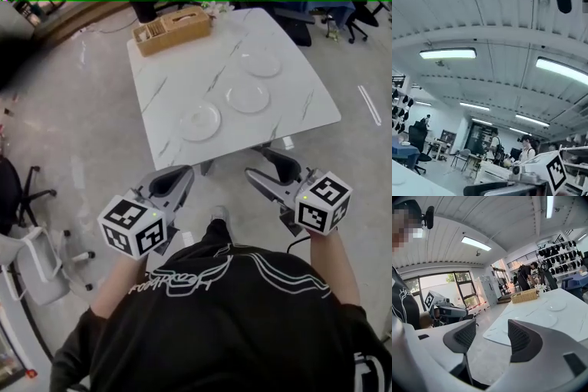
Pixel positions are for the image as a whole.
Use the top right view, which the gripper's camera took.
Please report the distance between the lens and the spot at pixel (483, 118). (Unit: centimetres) 559.0 cm
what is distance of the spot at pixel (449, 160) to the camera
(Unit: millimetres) 4194 mm
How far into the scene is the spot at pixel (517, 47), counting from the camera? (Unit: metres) 2.595 m
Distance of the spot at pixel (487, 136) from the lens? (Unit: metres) 5.171 m
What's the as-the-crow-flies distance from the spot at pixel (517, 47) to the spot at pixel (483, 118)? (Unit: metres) 3.579 m
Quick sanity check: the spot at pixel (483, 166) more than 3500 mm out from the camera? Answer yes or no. no
